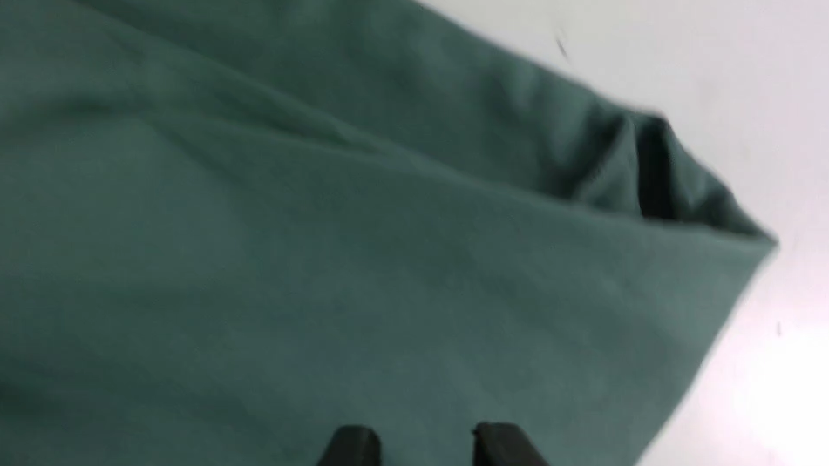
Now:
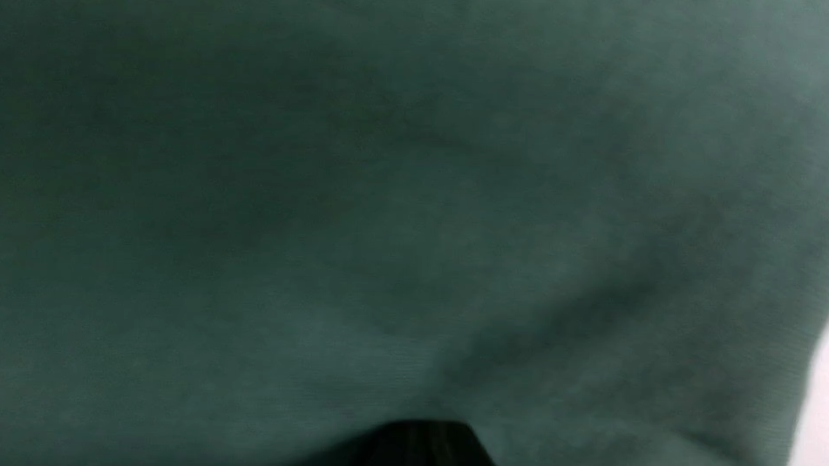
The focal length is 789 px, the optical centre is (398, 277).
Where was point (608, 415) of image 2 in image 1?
[472, 279]
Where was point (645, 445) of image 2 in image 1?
[488, 296]
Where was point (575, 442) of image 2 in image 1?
[456, 290]
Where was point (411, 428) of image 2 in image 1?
on the gripper
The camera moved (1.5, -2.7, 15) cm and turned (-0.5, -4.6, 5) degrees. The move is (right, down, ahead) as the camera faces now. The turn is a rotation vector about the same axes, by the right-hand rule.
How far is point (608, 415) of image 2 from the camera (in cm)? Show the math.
In image 1: (472, 279)
Lens distortion: small
With the camera's turn undone = (472, 279) rotated by (0.5, 4.6, -5) degrees = (536, 263)
Shift in y = 263 - 415 = -152 px
Pixels from centre = 263 - 277 = -14 px
Depth = (focal length * move down - pixels from centre * move ahead) / shift = (789 * (-2.7) - (-14) * 15) / (-152) = (-2130.3 - (-210)) / (-152) = -1920.3 / (-152) = 12.6 cm
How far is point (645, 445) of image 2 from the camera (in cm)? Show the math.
In image 1: (488, 296)
Lens distortion: small
With the camera's turn undone = (488, 296) rotated by (0.5, 4.6, -5) degrees = (554, 279)
Shift in y = 279 - 445 = -166 px
Pixels from centre = 279 - 277 = 2 px
Depth = (focal length * move down - pixels from centre * move ahead) / shift = (789 * (-2.7) - 2 * 15) / (-166) = (-2130.3 - 30) / (-166) = -2160.3 / (-166) = 13.0 cm
